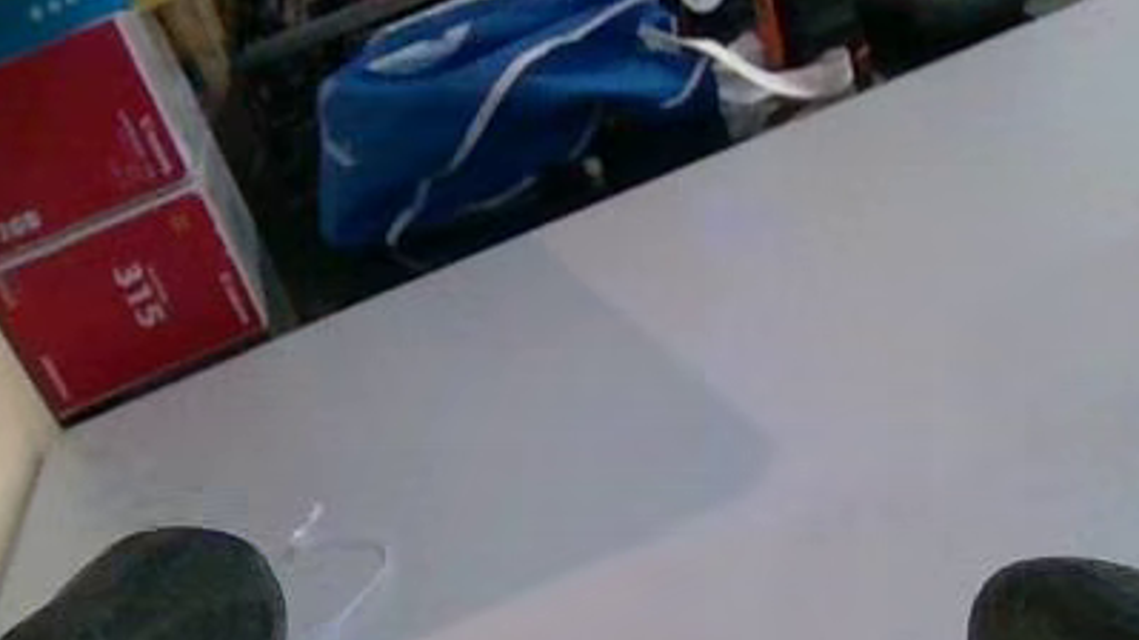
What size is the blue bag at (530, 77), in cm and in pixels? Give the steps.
Physical size ≈ 27.3 cm
Edge pixels: (320, 168), (671, 17)
Size in pixels = √((671 - 320)² + (168 - 17)²) = 382 px
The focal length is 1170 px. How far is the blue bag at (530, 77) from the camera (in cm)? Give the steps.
Distance from the camera = focal length · physical size / size in pixels = 1170 · 27.3 / 382 = 83.6 cm
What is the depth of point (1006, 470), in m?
0.349
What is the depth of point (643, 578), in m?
0.367
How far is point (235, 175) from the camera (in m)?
1.055
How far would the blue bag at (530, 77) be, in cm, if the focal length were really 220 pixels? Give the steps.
Distance from the camera = focal length · physical size / size in pixels = 220 · 27.3 / 382 = 15.7 cm
